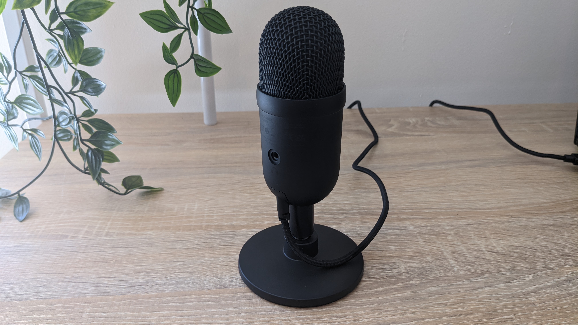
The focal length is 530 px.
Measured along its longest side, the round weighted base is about 11.0 centimeters.
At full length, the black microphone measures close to 24.0 centimeters.
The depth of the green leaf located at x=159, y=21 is 54.1 centimeters.
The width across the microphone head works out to 7.1 centimeters.
